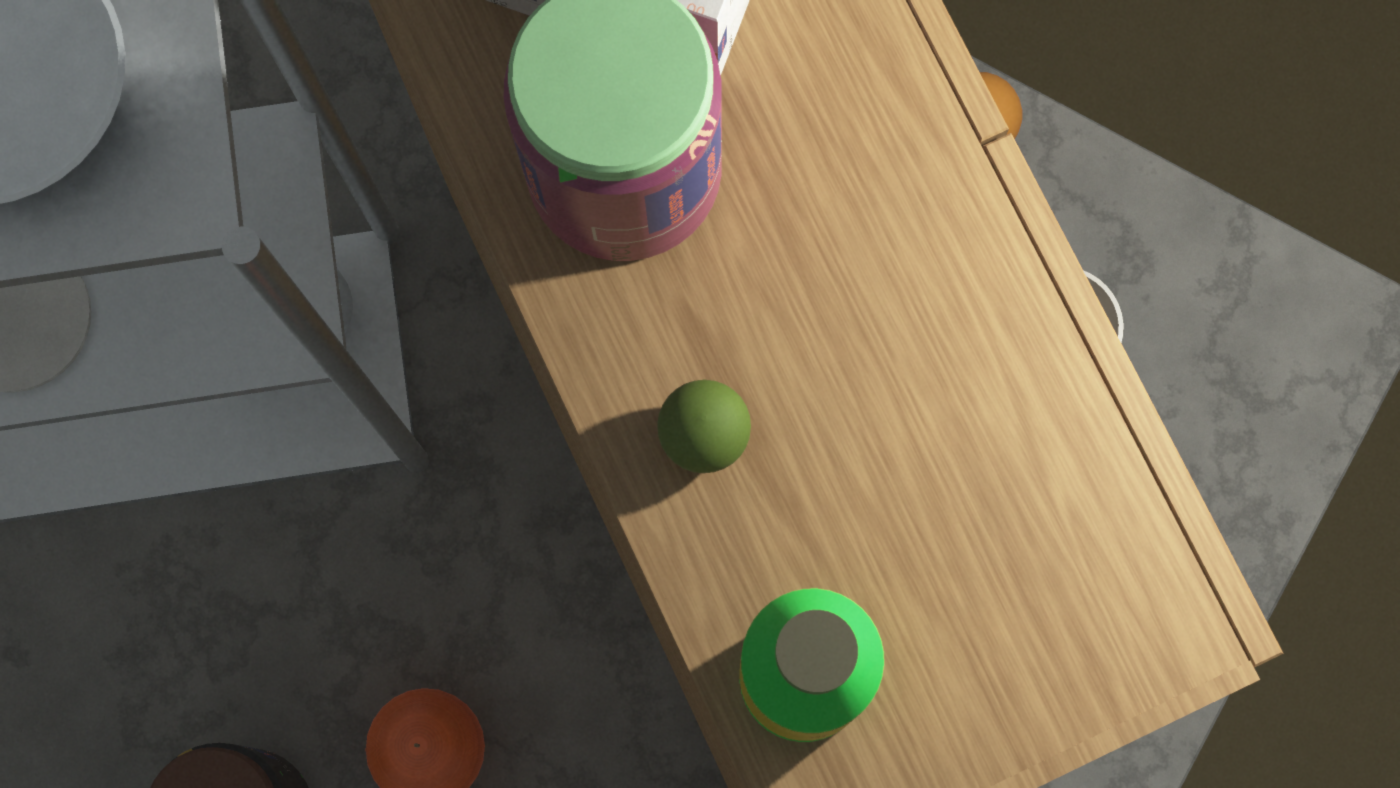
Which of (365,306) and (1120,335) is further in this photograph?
(365,306)

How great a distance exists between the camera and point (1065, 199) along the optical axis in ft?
5.08

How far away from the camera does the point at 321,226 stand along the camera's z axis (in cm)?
125.2

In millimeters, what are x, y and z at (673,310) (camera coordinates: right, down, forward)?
(-12, -37, 967)

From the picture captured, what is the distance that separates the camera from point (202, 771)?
4.457 ft

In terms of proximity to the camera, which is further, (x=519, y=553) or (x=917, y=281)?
(x=519, y=553)

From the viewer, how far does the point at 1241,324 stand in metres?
1.53

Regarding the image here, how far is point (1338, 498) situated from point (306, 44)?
4.516 feet

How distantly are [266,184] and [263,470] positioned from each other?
12.08 inches

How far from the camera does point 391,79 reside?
1.57m

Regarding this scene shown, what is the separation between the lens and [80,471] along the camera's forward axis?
150.7 centimetres

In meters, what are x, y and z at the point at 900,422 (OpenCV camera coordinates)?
(0.087, 0.012, 0.956)

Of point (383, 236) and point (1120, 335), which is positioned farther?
point (383, 236)

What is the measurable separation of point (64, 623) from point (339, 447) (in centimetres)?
22.1

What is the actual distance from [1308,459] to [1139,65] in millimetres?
1134

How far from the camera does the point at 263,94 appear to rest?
157.1 cm

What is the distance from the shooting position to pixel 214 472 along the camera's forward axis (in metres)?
1.51

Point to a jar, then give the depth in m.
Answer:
[616, 123], 0.850 m
